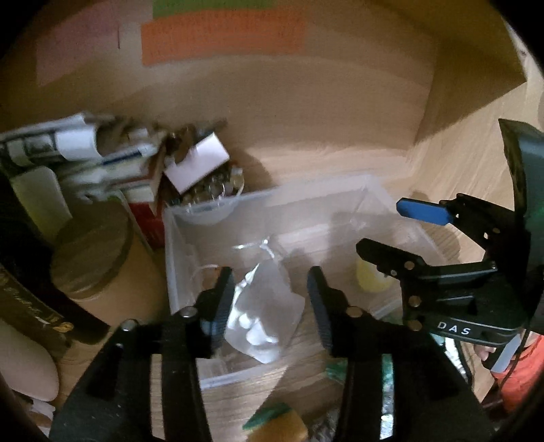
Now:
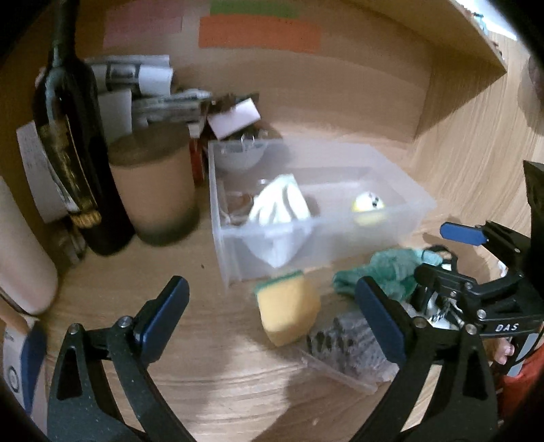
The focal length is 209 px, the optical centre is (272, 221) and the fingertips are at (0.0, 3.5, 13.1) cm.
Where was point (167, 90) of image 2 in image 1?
[96, 154]
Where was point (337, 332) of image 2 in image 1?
[327, 429]
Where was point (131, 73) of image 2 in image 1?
[49, 146]
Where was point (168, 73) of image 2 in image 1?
[88, 135]
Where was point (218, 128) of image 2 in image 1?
[178, 180]
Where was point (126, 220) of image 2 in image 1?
[97, 319]
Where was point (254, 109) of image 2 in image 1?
[220, 147]
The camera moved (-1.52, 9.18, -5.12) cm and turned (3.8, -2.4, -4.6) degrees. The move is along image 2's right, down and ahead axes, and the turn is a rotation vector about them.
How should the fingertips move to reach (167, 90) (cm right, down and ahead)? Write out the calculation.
Match in image 1: (96, 154)
Lens distortion: too large to triangulate
Depth by eye: about 18.2 cm
Right of the camera: about -12.1 cm
Down from the camera: about -15.0 cm
From the fingertips = (right, down, depth) - fingertips = (-12.1, -15.0, 18.2) - (0.0, 3.5, 13.1) = (-12.1, -18.5, 5.1) cm
Between the fingers? no
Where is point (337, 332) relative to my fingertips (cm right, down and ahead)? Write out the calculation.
Match in image 1: (327, 429)
Lens distortion: too large to triangulate
Depth by eye: about 13.5 cm
Right of the camera: about 4.9 cm
Down from the camera: about 8.3 cm
From the fingertips = (right, down, depth) - fingertips = (4.9, 8.3, 13.5) - (0.0, 3.5, 13.1) = (4.9, 4.8, 0.4) cm
Between the fingers? no
